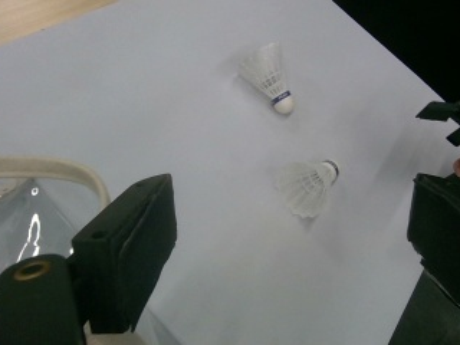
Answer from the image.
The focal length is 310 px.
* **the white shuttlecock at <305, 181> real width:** 5.9 centimetres
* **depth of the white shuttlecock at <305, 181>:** 36.8 centimetres
